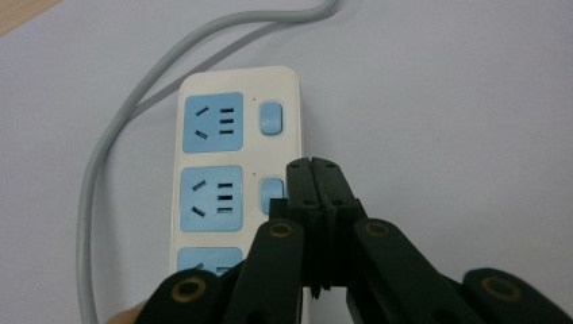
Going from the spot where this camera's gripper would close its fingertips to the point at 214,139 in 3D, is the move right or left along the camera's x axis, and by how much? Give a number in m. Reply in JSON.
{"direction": "left", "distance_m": 0.049}

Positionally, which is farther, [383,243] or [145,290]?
[145,290]

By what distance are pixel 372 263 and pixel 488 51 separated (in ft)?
0.61

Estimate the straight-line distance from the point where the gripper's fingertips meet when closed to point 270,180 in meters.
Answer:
0.04

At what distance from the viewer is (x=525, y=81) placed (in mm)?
176

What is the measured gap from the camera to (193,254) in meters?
0.15

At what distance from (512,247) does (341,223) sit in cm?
13.7

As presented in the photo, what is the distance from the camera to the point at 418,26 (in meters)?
0.19

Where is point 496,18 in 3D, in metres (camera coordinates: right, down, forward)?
(0.135, -0.093, 0.187)

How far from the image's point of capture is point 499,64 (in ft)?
0.59

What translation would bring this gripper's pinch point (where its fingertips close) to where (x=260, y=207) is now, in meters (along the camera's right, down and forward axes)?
(-0.023, 0.015, 0.036)

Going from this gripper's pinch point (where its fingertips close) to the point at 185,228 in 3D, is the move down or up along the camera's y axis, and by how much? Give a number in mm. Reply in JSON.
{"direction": "down", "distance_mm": 27}

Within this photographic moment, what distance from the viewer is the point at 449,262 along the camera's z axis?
16.0cm

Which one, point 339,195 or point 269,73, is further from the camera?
point 269,73

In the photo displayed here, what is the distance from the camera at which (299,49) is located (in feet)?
0.66

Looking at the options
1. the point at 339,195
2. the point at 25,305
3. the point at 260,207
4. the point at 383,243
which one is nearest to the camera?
the point at 383,243

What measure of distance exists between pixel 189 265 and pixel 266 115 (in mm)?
87

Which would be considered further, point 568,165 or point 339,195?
point 568,165

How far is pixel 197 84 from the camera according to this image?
170 millimetres

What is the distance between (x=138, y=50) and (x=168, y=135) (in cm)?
7.5

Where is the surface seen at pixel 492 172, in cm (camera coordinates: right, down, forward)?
(11.8, 0.6, 16.7)

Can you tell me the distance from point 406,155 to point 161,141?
158 mm

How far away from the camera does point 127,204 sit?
0.629 feet

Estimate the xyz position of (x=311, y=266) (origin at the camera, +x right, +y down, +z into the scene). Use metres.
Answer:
(0.007, 0.028, 0.079)

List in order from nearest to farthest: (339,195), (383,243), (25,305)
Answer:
(383,243) → (339,195) → (25,305)

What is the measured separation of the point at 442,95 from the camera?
180 mm
